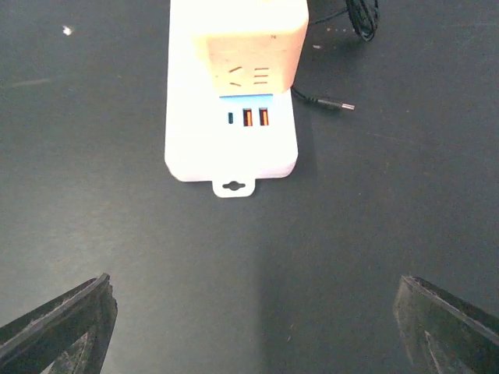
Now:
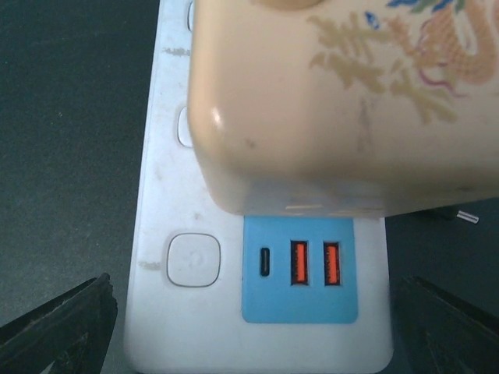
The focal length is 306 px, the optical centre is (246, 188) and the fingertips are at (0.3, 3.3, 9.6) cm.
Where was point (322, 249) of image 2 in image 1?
[258, 111]
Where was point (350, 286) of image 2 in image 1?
[273, 124]
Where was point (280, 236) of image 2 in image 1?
[237, 107]
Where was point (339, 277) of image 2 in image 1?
[268, 122]
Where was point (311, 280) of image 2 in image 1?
[253, 124]
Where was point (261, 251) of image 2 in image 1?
[228, 114]
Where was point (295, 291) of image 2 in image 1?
[246, 128]
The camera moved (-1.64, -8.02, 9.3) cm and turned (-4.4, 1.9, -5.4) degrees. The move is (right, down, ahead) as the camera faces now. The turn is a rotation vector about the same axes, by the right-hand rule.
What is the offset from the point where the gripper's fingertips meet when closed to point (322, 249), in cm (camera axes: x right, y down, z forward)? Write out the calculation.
In image 1: (258, 111)
Lens distortion: small
With the camera's turn undone = (258, 111) rotated by (4.4, -1.9, 5.4) degrees = (256, 87)
Shift in y = 87 - 249 = -162 px
Pixels from centre = 87 - 188 = -101 px
Depth = (focal length × move down - pixels from centre × move ahead) / shift = (306 × (-8.02) - (-101) × 9.3) / (-162) = (-2454.12 - (-939.3)) / (-162) = -1514.82 / (-162) = 9.4 cm
Right of the camera = (x - centre x) × depth / focal length = (322 - 246) × 9.4 / 306 = 2.3 cm
Down from the camera = (y - centre y) × depth / focal length = (249 - 188) × 9.4 / 306 = 1.9 cm
Offset = (right, down, depth) - fingertips = (2.3, 1.9, 9.4) - (0.3, 3.3, 9.6) = (2.0, -1.4, -0.2) cm
Between the fingers? maybe
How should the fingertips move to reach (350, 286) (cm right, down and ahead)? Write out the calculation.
In image 1: (273, 124)
Lens distortion: small
With the camera's turn undone = (273, 124) rotated by (4.4, -1.9, 5.4) degrees = (270, 102)
Shift in y = 102 - 286 = -184 px
Pixels from centre = 102 - 188 = -86 px
Depth = (focal length × move down - pixels from centre × move ahead) / shift = (306 × (-8.02) - (-86) × 9.3) / (-184) = (-2454.12 - (-799.8)) / (-184) = -1654.32 / (-184) = 9.0 cm
Right of the camera = (x - centre x) × depth / focal length = (350 - 246) × 9.0 / 306 = 3.1 cm
Down from the camera = (y - centre y) × depth / focal length = (286 - 188) × 9.0 / 306 = 2.9 cm
Offset = (right, down, depth) - fingertips = (3.1, 2.9, 9.0) - (0.3, 3.3, 9.6) = (2.8, -0.4, -0.6) cm
Between the fingers? maybe
